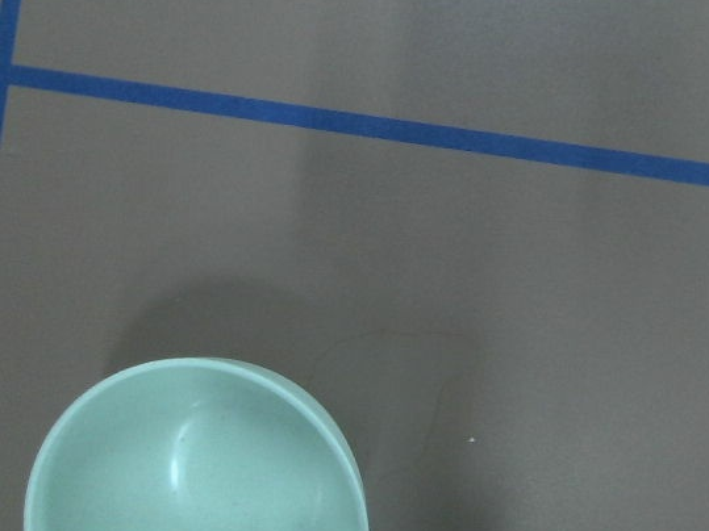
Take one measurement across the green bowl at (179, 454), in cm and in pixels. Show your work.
Physical size ≈ 12.1 cm
Edges: (38, 454), (351, 454)
Size in the image = 351 − 38 = 313 px
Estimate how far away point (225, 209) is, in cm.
28.6
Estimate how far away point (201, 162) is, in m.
0.286
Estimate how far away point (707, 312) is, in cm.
27.2
